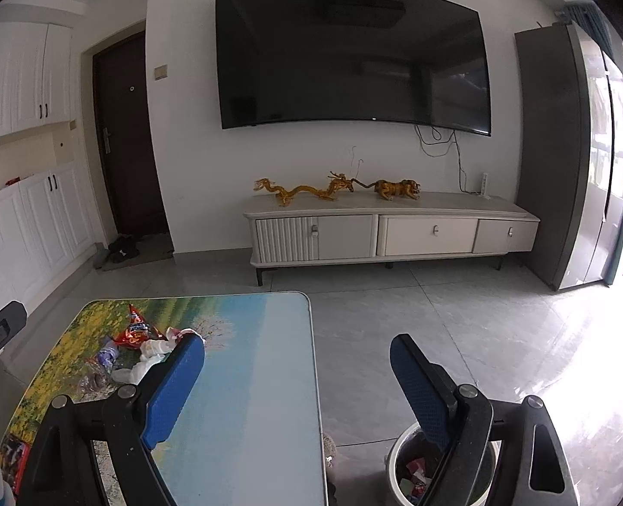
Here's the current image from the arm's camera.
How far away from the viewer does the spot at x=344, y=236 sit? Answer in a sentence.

The distance from the camera to the spot at x=344, y=236 is 4.2 ft.

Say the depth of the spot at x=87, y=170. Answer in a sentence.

Measured from the camera, the spot at x=87, y=170 is 5.4 ft away.

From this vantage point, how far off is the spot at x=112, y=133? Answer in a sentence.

The spot at x=112, y=133 appears at a camera distance of 5.7 ft.

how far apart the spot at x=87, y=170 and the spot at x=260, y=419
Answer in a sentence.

In the real scene, the spot at x=87, y=170 and the spot at x=260, y=419 are separated by 8.3 ft, point to point.

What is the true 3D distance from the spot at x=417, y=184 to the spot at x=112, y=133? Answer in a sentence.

A straight line from the spot at x=417, y=184 to the spot at x=112, y=133 would be 8.3 ft long.

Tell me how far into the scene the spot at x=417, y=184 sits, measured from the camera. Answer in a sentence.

The camera's distance to the spot at x=417, y=184 comes out to 4.4 ft.

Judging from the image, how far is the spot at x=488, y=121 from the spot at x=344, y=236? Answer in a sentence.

Measured point to point, the spot at x=488, y=121 and the spot at x=344, y=236 are 3.9 ft apart.

